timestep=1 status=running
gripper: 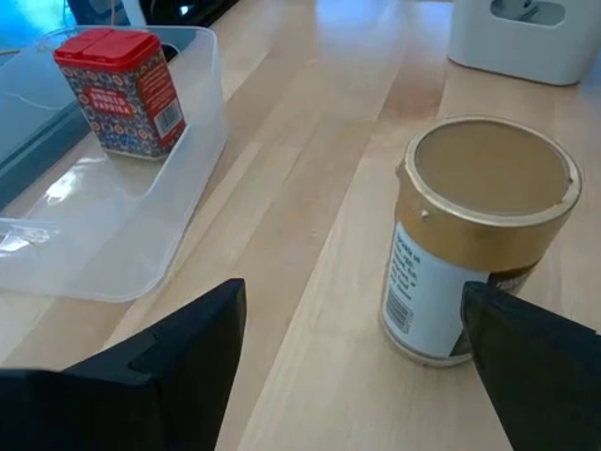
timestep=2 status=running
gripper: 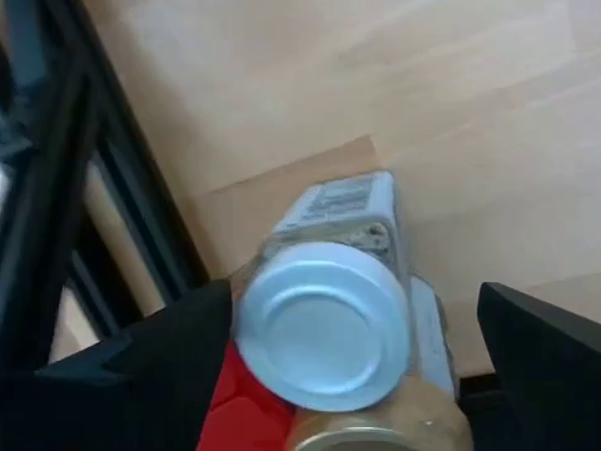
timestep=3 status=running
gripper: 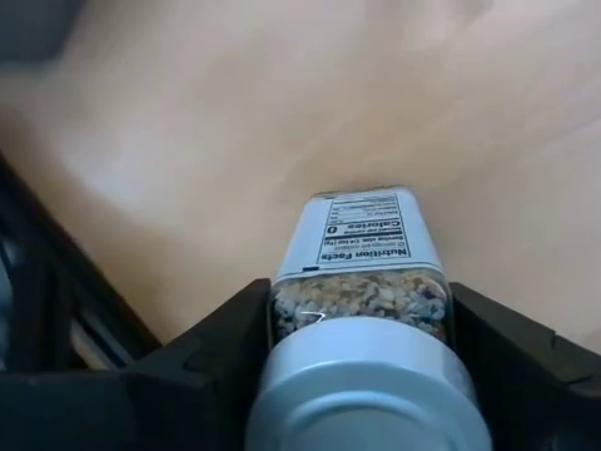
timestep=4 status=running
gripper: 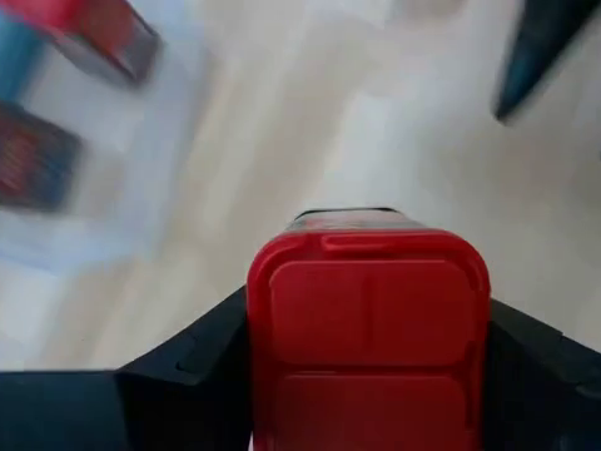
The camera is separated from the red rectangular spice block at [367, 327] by 0.075 m.
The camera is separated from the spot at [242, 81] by 0.286 m.
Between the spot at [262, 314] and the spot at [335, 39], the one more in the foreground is the spot at [262, 314].
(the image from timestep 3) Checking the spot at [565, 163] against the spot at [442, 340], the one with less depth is the spot at [442, 340].
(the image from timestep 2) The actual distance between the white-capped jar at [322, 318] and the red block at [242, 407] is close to 0.068 m.
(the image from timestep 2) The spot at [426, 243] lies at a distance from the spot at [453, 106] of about 0.067 m.
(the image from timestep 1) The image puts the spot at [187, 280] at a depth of 0.249 m.
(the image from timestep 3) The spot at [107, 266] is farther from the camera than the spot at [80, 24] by 0.043 m.
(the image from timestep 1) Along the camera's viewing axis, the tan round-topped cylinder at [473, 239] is 0.129 m out.
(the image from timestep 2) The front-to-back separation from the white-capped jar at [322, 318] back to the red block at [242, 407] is 0.045 m.
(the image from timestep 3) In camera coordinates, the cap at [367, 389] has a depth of 0.063 m.
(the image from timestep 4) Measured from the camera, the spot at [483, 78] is 0.262 m away.
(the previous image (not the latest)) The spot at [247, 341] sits 0.077 m from the camera.
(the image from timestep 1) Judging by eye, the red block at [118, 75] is 0.271 m from the camera.
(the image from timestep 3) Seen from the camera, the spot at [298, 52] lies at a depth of 0.162 m.
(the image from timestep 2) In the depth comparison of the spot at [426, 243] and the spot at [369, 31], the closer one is the spot at [369, 31].
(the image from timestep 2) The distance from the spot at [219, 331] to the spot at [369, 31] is 0.143 m.
